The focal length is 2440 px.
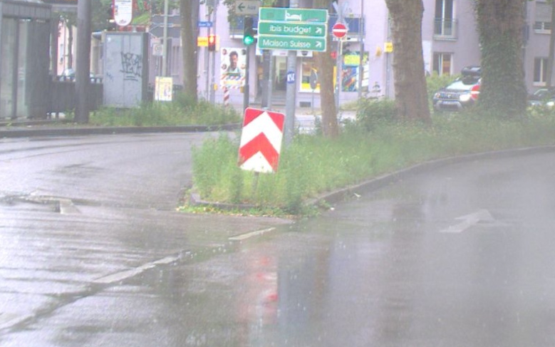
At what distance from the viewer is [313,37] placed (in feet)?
117

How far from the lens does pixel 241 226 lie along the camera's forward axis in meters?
30.3

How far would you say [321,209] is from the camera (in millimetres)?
29893

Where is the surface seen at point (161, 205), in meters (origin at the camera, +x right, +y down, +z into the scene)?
(-1.44, 0.39, 30.39)

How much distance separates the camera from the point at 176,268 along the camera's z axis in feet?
99.2

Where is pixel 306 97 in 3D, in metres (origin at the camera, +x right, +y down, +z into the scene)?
(0.36, -0.94, 30.43)

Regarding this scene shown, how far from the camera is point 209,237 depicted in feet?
99.7

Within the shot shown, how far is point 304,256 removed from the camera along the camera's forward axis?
3045 centimetres

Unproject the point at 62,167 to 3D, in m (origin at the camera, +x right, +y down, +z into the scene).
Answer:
(-3.14, -0.09, 35.69)

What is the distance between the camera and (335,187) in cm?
3211

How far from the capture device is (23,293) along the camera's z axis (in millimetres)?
16900

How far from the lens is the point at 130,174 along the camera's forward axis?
1398 inches

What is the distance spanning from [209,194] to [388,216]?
181 inches
